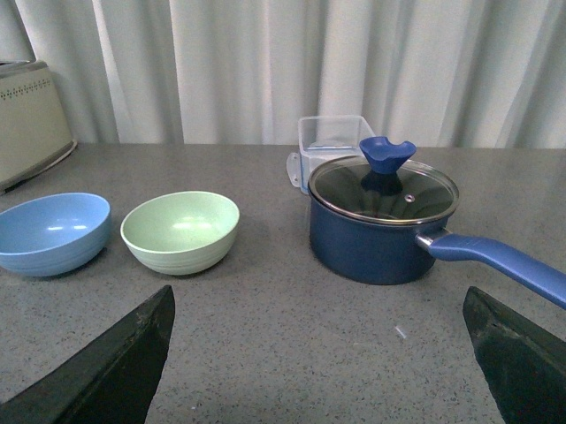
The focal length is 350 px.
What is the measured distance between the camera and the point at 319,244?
0.415m

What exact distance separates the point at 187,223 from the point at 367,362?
285 mm

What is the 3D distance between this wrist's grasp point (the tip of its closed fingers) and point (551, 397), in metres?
0.057

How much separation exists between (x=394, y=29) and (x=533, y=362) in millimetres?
724

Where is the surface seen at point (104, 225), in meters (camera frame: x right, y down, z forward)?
(-0.210, 0.011, 0.413)

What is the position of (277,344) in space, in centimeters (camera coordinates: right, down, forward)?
(-0.6, 11.8, 32.5)

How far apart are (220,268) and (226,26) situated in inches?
19.99

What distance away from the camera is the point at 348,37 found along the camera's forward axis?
65.6cm

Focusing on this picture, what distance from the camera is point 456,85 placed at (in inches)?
28.42

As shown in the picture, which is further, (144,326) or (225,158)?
(225,158)

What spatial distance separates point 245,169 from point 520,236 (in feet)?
1.501

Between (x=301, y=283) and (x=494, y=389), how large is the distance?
31.2 cm

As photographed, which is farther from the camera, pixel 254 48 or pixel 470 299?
pixel 254 48

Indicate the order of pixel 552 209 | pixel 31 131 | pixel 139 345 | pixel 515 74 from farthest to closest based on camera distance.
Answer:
1. pixel 515 74
2. pixel 31 131
3. pixel 552 209
4. pixel 139 345

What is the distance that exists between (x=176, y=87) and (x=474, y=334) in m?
0.776

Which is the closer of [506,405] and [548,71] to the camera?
[506,405]

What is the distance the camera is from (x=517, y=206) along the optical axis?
1.803ft

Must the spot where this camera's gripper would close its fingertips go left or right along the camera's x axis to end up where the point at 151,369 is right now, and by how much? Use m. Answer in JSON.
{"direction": "left", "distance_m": 0.040}

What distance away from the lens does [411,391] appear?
0.931ft

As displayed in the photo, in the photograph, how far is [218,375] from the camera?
297mm

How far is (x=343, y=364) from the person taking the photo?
12.03 inches

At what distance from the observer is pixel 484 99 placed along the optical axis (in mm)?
754

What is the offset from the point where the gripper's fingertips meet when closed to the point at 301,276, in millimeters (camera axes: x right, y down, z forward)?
(13, 46, 306)

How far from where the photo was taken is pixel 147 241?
0.425 m

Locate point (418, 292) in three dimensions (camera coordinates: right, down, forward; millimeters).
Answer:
(147, 83, 381)

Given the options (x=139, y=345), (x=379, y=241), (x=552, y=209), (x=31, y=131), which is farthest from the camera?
(x=31, y=131)

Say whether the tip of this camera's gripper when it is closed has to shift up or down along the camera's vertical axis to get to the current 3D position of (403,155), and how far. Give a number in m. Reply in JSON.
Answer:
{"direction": "up", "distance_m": 0.086}
